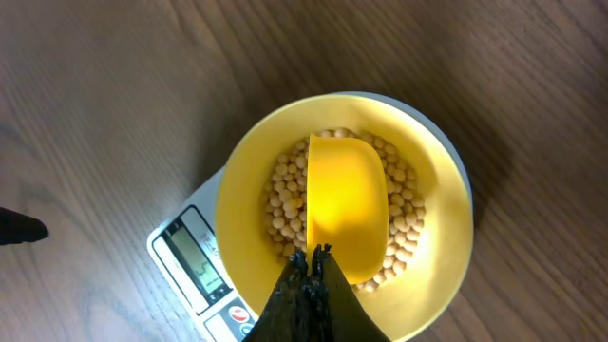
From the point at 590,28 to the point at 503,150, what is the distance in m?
0.090

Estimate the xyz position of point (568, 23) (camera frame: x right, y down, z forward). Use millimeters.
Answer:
(171, -93, 196)

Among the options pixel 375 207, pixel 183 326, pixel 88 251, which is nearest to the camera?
pixel 375 207

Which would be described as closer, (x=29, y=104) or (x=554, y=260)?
(x=554, y=260)

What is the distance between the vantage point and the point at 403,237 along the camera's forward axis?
171 millimetres

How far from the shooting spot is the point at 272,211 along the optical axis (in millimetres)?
183

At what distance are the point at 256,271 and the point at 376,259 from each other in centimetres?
7.9

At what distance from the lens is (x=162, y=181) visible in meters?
0.259

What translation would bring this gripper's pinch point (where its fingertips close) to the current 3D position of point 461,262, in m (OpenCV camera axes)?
(0.068, 0.005, 0.035)

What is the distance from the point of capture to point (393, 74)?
219 mm

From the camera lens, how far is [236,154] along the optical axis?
6.02 inches

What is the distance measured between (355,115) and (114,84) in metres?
0.229

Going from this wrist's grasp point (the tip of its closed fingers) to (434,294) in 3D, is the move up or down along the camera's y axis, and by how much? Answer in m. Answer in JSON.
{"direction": "down", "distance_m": 0.022}

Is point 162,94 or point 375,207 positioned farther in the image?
point 162,94

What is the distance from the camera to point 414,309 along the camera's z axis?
143 mm

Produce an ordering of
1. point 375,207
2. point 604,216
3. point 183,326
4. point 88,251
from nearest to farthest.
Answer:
point 375,207, point 604,216, point 183,326, point 88,251

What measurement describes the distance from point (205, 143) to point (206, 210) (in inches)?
2.27

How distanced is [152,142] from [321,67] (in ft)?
0.507

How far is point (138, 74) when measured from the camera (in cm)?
26.5

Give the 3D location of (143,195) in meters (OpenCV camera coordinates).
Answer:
(-0.135, 0.022, 0.263)

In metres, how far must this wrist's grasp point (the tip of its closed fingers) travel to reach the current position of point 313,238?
0.016

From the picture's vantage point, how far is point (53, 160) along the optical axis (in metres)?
0.284

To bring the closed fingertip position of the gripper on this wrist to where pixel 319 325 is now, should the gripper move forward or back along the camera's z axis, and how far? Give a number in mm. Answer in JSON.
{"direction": "back", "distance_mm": 34}

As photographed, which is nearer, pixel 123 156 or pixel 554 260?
pixel 554 260

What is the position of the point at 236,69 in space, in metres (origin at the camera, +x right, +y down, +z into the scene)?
(-0.052, -0.079, 0.245)

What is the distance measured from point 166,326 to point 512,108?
0.310 m

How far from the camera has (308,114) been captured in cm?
15.5
